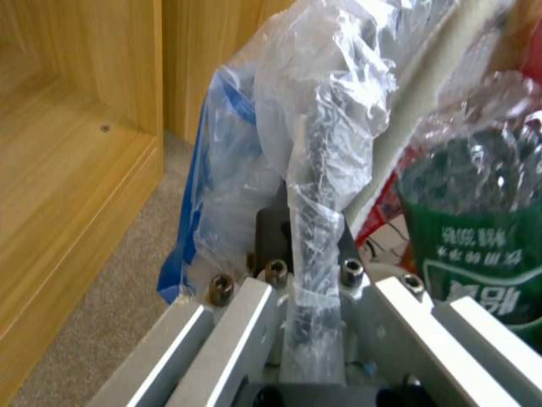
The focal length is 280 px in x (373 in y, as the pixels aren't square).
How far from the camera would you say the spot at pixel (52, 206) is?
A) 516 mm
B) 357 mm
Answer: B
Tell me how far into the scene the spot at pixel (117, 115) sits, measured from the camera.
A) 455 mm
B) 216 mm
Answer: A
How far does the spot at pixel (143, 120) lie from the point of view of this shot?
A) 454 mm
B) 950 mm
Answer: A
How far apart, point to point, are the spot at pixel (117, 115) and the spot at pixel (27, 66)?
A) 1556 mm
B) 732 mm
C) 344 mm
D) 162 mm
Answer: D
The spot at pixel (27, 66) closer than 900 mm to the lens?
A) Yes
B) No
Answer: A
